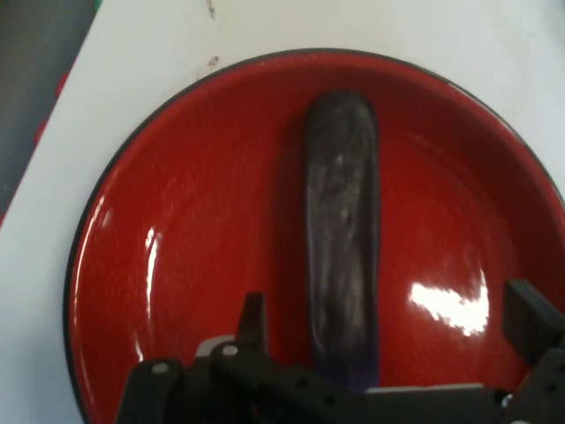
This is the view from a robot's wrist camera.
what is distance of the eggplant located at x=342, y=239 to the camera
About 25.2 cm

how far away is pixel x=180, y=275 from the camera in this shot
About 27.9 cm

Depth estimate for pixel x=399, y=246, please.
About 28.4 cm

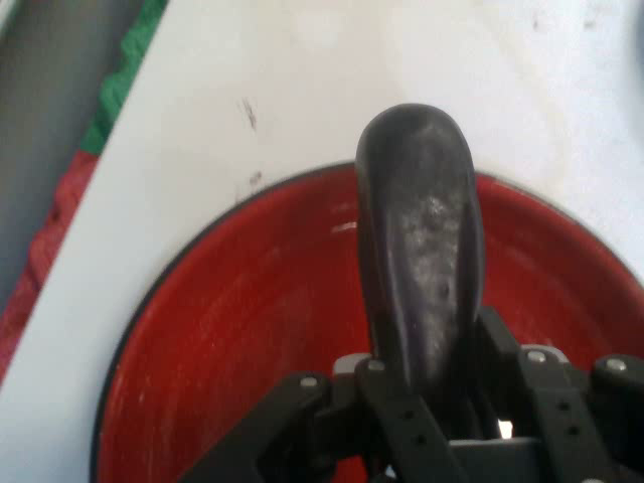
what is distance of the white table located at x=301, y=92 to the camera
About 30.9 cm

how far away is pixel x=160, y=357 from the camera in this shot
About 26.1 cm

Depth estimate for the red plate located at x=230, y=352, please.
About 27.1 cm

